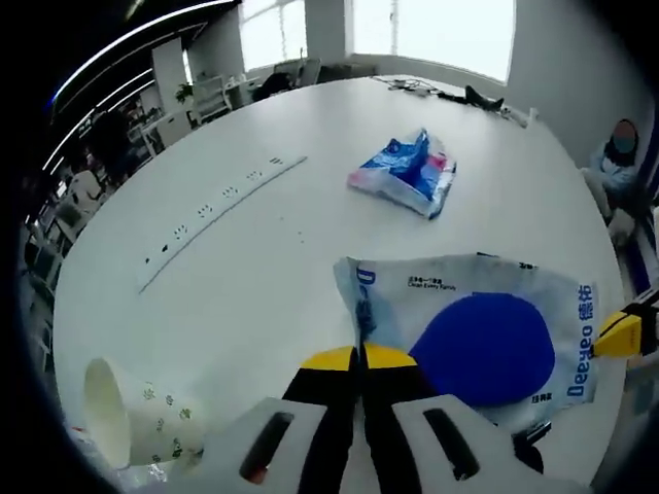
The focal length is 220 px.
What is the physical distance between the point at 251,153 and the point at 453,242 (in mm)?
337

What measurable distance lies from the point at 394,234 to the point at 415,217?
33 millimetres

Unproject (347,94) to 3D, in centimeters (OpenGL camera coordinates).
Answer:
(-1.5, 54.3, -59.3)

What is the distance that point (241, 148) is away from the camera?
0.337 meters

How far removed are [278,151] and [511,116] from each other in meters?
0.935

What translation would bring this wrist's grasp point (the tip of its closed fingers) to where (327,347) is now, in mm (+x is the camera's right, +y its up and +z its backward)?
(-13, -11, -12)

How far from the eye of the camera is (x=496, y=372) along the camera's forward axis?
0.307 ft

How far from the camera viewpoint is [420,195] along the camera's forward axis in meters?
0.194

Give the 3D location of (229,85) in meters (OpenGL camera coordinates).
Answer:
(-1.624, 2.232, -1.879)

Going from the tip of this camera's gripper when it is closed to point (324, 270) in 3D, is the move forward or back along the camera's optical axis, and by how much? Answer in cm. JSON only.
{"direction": "forward", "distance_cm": 5.0}

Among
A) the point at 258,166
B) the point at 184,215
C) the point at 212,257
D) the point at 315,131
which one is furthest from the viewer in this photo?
the point at 315,131

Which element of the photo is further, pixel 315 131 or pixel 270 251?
pixel 315 131

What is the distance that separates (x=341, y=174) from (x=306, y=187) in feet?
0.157

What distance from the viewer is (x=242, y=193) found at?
24.3 centimetres

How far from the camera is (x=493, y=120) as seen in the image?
1.685 ft

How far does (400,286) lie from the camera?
134 mm

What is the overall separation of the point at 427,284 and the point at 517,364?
8.2 centimetres

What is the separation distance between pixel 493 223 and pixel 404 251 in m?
0.120

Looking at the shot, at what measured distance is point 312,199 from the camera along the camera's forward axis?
0.229m

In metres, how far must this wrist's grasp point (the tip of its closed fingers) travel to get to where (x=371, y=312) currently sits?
0.022

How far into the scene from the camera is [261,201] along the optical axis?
23.2 centimetres

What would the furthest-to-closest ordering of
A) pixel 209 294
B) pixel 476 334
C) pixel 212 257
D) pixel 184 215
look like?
pixel 184 215 → pixel 212 257 → pixel 209 294 → pixel 476 334

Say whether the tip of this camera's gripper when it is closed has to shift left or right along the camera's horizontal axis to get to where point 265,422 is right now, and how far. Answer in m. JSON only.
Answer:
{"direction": "left", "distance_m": 0.024}

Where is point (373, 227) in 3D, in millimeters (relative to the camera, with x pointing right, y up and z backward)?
(20, 25, -201)

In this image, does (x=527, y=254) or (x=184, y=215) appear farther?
(x=184, y=215)

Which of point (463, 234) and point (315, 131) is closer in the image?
point (463, 234)

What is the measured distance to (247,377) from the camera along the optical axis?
0.121 meters
